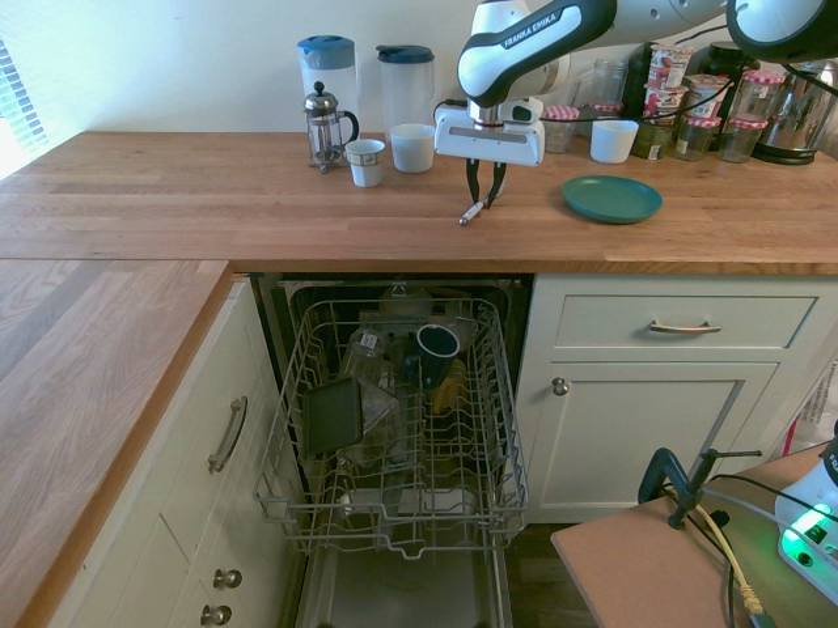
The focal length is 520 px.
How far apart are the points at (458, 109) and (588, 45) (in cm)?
33.0
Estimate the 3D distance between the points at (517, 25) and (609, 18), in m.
0.123
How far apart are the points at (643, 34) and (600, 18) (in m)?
0.057
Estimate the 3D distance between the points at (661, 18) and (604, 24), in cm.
6.0
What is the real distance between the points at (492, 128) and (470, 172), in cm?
9.5
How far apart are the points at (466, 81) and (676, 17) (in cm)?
27.6
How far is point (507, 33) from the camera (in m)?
0.679
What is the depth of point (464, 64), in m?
0.739
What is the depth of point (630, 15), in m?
0.584
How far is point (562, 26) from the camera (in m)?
0.622
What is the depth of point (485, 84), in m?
0.728
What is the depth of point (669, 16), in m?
0.572
